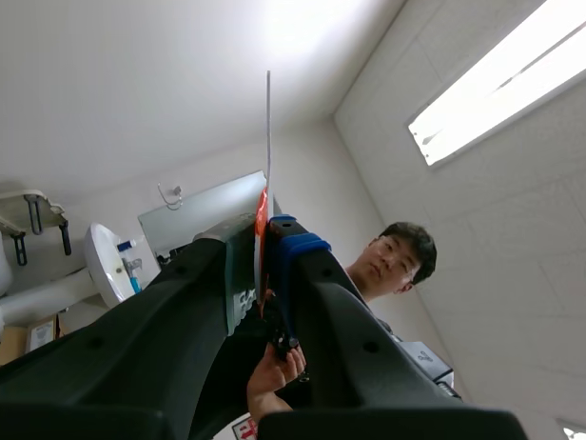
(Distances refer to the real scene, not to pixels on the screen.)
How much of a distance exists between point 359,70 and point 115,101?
1.300 metres

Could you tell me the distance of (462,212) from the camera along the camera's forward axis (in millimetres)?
1826

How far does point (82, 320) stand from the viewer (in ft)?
6.798

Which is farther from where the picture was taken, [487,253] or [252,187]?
[252,187]

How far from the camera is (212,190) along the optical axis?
246.6 cm

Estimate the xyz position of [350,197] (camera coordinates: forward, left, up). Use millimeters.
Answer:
(2570, -398, 154)

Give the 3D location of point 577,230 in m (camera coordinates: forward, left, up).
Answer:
(1.322, -1.040, -0.037)

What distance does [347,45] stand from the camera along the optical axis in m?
1.793

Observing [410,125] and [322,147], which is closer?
[410,125]

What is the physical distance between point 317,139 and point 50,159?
1.577 metres

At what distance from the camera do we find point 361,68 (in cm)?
208.7

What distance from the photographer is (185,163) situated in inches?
93.02

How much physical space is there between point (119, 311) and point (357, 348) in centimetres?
4.6

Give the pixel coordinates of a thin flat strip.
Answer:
[267,134]

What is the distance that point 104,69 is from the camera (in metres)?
1.315

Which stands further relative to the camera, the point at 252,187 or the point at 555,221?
the point at 252,187

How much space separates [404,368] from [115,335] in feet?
0.165

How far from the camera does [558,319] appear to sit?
154.7cm
